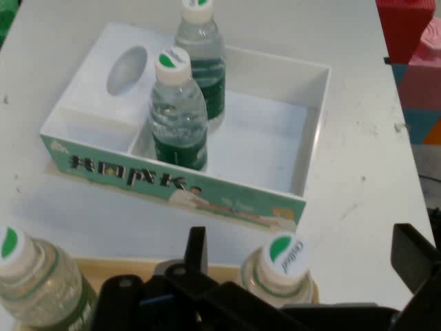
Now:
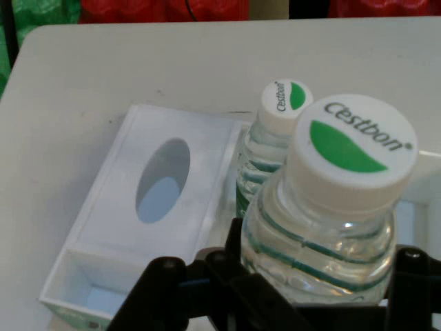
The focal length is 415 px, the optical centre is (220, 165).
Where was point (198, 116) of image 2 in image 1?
[155, 32]
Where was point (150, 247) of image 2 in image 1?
[114, 108]
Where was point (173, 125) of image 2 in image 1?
[137, 37]
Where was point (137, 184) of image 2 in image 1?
[108, 72]
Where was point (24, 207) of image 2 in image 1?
[27, 97]
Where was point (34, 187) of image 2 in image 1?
[35, 84]
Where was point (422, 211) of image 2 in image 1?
[313, 113]
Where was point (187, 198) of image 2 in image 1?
[142, 82]
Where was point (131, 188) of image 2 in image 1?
[104, 74]
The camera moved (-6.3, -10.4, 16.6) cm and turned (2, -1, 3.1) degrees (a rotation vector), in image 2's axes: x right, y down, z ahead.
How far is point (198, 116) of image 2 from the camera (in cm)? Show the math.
Match in image 1: (155, 32)
Lens distortion: small
Without the rotation = (155, 32) rotated by (-2, 1, -3.1) degrees = (156, 52)
Disparity in y = 52 - 116 = -64 px
Pixels from centre = 52 - 165 = -113 px
Depth = (focal length · move down - pixels from centre · move ahead) / disparity = (415 · (-10.4) - (-113) · 16.6) / (-64) = (-4316 - (-1875.8)) / (-64) = -2440.2 / (-64) = 38.1 cm
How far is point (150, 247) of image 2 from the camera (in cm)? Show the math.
Match in image 1: (114, 108)
Lens distortion: small
Without the rotation = (114, 108) rotated by (-2, 1, -3.1) degrees = (120, 128)
Disparity in y = 128 - 247 = -119 px
Pixels from centre = 128 - 165 = -37 px
Depth = (focal length · move down - pixels from centre · move ahead) / disparity = (415 · (-10.4) - (-37) · 16.6) / (-119) = (-4316 - (-614.2)) / (-119) = -3701.8 / (-119) = 31.1 cm
